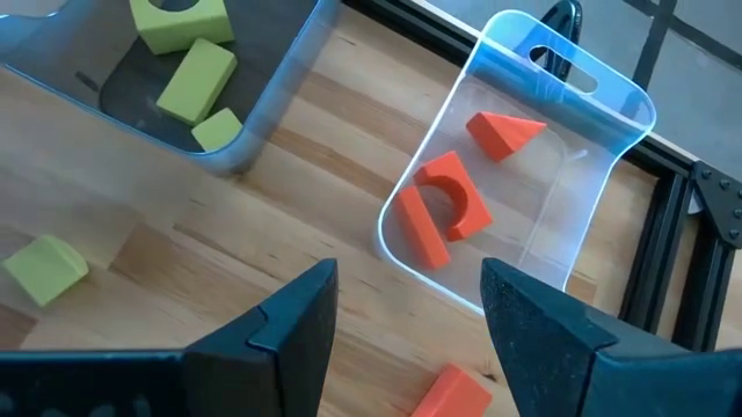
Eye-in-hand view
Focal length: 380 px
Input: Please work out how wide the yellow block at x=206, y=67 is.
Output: 3.1 centimetres
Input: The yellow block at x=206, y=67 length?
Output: 6.0 centimetres
